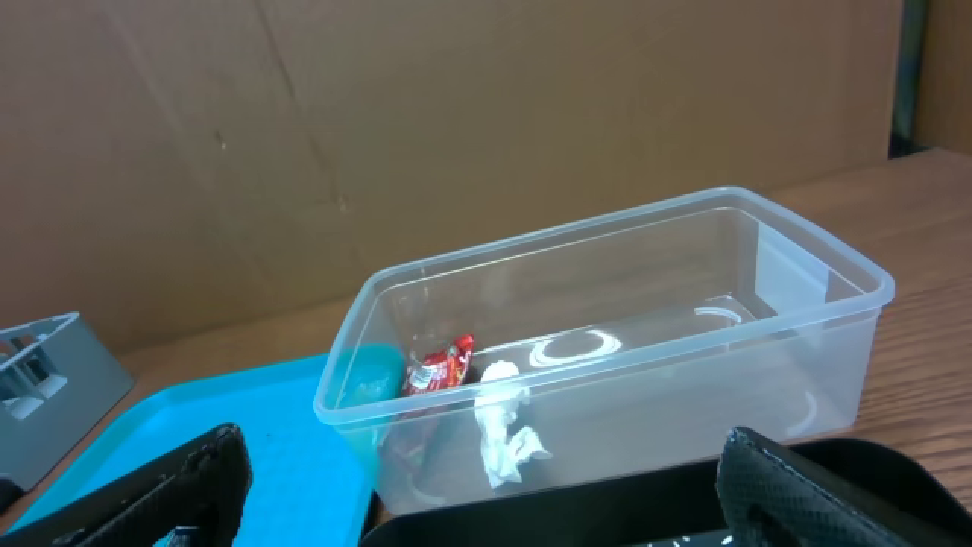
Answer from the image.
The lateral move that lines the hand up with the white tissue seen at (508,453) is 1.4 centimetres to the right.
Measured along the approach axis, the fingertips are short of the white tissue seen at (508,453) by 14.6 centimetres.
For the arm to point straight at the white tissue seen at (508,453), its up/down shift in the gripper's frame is 14.5 centimetres down.
